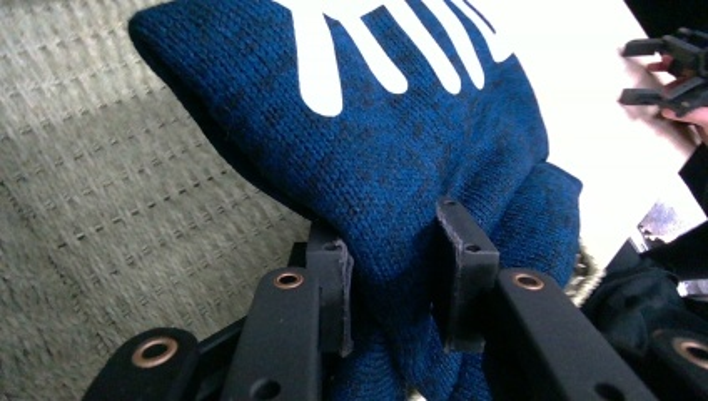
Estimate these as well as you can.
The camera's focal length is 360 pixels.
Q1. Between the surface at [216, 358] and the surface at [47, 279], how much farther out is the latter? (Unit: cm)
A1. 12.7 centimetres

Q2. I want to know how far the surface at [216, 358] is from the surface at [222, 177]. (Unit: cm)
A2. 21.5 centimetres

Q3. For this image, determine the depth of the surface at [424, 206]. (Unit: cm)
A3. 9.3 centimetres

